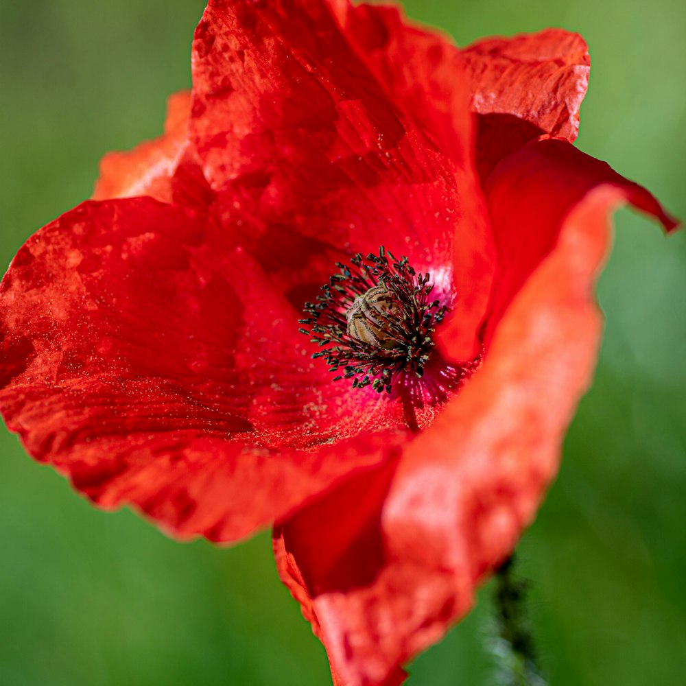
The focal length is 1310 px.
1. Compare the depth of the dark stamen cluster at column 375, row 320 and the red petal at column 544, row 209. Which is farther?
dark stamen cluster
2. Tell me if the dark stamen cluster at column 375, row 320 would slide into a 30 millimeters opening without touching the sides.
yes
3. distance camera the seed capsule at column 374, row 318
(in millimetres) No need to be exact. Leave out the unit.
149
